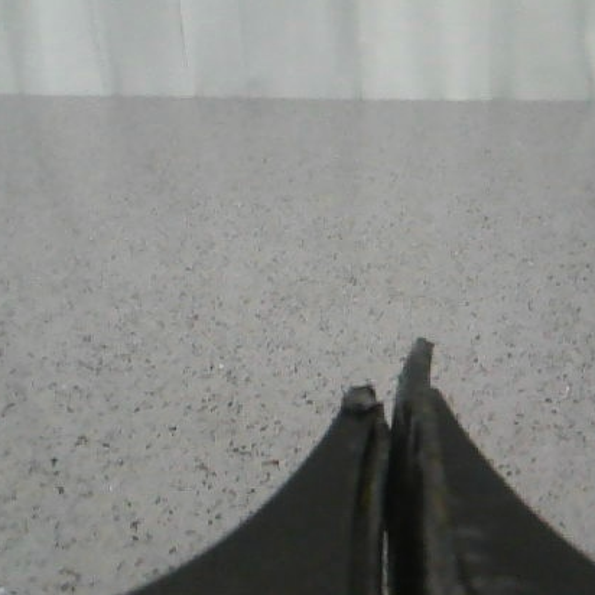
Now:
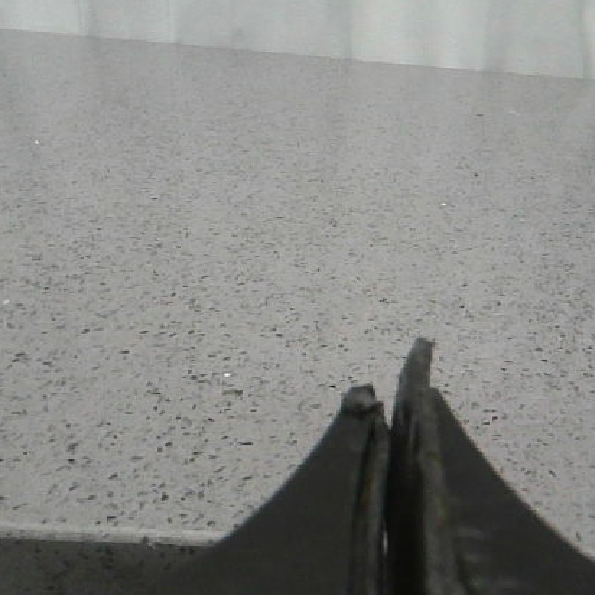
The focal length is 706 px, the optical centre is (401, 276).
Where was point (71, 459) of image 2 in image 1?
[135, 538]
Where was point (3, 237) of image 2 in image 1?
[56, 319]
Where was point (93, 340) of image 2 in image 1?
[144, 418]
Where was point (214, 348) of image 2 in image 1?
[252, 419]
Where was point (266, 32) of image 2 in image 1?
[279, 79]
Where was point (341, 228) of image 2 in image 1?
[361, 286]
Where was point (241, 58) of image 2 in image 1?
[258, 107]
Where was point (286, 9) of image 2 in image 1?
[297, 56]
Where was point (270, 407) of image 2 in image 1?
hidden
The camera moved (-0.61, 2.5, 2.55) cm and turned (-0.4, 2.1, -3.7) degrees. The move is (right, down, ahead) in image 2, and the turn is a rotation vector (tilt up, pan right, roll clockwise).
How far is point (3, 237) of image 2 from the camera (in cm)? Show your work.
Same point in image 1: (56, 319)
Lens distortion: small
Corrected for the turn = (56, 319) rotated by (0.4, -2.1, 3.7) degrees = (22, 291)
Disparity in y = 291 - 237 = 54 px
Pixels from centre = 291 - 276 = 15 px
Depth = (focal length * move down - pixels from centre * move ahead) / disparity = (706 * 2.5 - 15 * 2.55) / 54 = (1765 - 38.25) / 54 = 1726.75 / 54 = 32.0 cm
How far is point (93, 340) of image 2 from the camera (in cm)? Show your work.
Same point in image 1: (144, 418)
Lens distortion: small
Corrected for the turn = (144, 418) rotated by (0.4, -2.1, 3.7) degrees = (106, 397)
Disparity in y = 397 - 340 = 57 px
Pixels from centre = 397 - 276 = 121 px
Depth = (focal length * move down - pixels from centre * move ahead) / disparity = (706 * 2.5 - 121 * 2.55) / 57 = (1765 - 308.55) / 57 = 1456.45 / 57 = 25.6 cm
